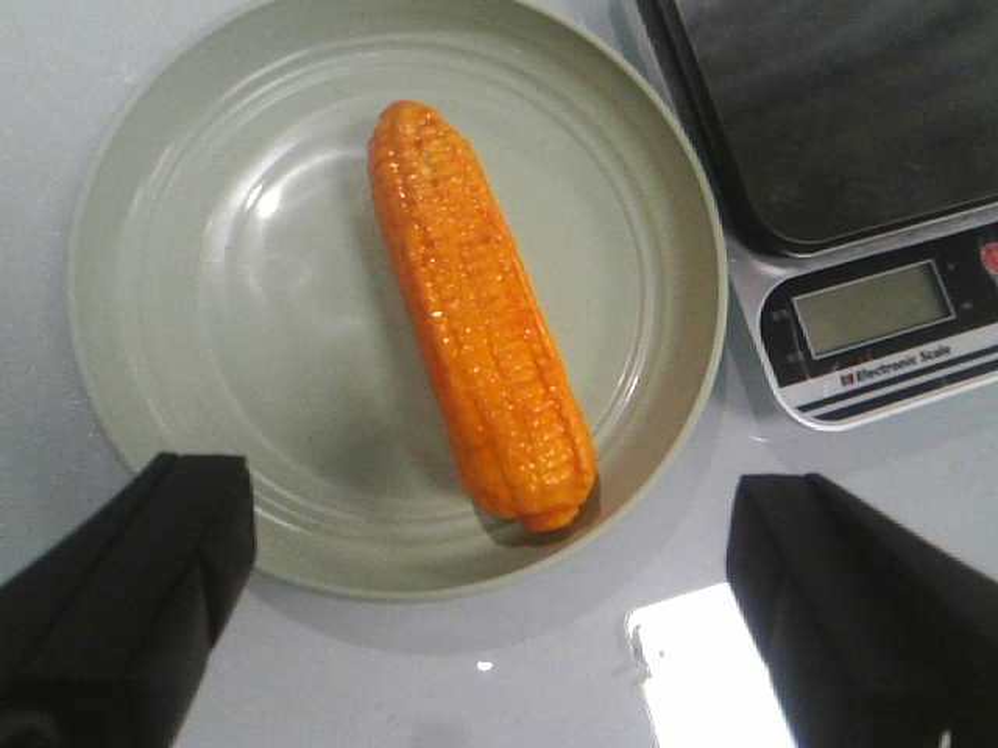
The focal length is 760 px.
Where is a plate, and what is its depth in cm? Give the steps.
Location: (237, 315)
Edge pixels: (69, 299), (725, 299)
Apparent size = 725 - 69 = 656 px
Real size ≈ 19.4 cm
Depth = focal length * real size / apparent size = 760 * 19.4 / 656 = 22.5 cm
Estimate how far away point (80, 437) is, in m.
0.238
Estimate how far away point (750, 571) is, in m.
0.098
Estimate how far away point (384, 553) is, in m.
0.223
